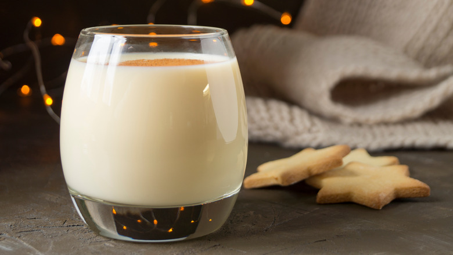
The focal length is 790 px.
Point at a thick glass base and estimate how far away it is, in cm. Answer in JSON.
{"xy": [153, 219], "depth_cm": 35.1}
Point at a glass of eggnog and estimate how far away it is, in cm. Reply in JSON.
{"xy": [154, 131], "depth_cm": 33.9}
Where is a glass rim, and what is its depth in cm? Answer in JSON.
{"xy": [194, 28], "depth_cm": 37.9}
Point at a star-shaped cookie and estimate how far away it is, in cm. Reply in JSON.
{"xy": [367, 185], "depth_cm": 42.0}
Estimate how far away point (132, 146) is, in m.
0.340
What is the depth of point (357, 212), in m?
0.407
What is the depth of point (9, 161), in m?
0.483
